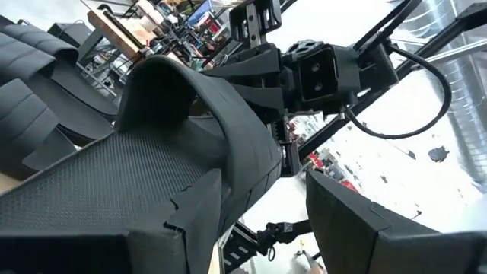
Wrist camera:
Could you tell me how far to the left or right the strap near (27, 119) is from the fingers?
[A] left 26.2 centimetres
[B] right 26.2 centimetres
A
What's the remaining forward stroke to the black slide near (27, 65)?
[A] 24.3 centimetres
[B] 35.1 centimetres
A
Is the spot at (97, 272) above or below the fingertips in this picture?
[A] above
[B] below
B
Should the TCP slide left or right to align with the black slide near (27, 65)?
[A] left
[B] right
A
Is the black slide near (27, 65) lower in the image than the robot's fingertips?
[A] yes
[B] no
B
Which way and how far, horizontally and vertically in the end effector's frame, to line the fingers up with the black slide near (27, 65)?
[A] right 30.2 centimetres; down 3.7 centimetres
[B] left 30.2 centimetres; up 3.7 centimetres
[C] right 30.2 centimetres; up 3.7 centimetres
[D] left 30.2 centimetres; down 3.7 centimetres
B
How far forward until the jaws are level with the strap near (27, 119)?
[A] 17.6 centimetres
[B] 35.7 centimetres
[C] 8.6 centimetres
A
